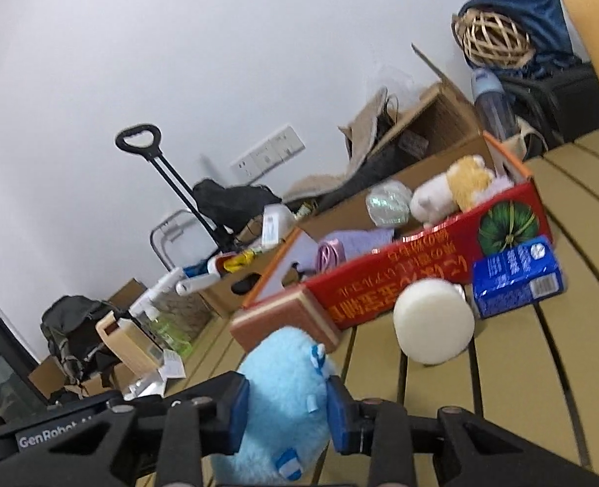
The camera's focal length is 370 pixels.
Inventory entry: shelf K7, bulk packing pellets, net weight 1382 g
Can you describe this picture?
A gripper holds a fluffy blue toy over a slatted surface, with an open red box of soft items, a round white object and a blue packet nearby, and assorted clutter against a white wall.
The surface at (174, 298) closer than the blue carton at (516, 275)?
no
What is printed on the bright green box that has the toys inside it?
The box is red, with yellowish lettering and a green plant picture.
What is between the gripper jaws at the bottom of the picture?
A light blue fuzzy plush toy
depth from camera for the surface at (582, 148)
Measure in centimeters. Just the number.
37.9
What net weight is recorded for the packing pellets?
1382 g
